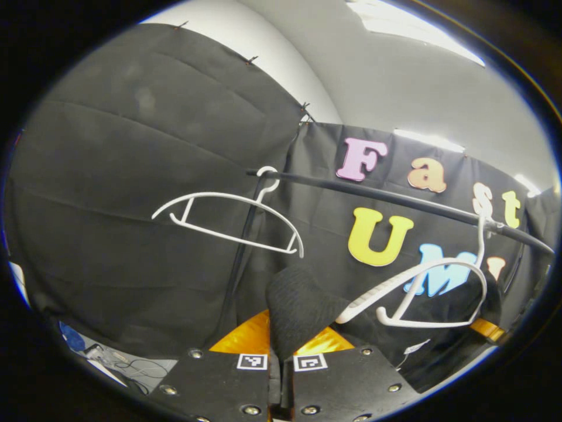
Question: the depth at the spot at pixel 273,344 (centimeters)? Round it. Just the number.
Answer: 8

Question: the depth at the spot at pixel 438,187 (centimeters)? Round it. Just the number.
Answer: 73

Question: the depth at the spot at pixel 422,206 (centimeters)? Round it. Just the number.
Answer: 23

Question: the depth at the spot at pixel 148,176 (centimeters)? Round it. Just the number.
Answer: 60

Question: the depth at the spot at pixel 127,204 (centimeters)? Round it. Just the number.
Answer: 54

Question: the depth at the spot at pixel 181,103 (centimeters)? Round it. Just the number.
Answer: 62

